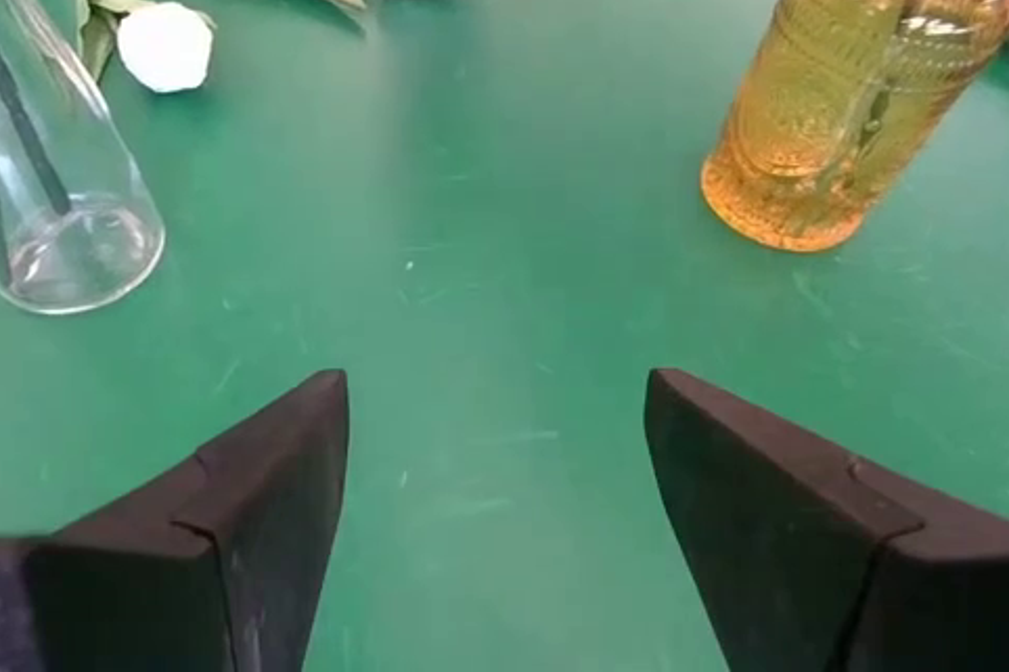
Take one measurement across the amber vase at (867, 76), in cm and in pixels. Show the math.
True span ≈ 6.2 cm
Edges: (777, 6), (934, 128)
Apparent span = √((934 - 777)² + (128 - 6)²) = 199 px
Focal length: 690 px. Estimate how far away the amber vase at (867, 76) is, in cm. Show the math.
Depth = focal length · true span / apparent span = 690 · 6.2 / 199 = 21.5 cm
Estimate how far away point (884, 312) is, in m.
0.243
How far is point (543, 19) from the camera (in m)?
0.349
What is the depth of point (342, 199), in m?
0.265
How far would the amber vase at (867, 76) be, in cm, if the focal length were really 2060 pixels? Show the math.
Depth = focal length · true span / apparent span = 2060 · 6.2 / 199 = 64.2 cm
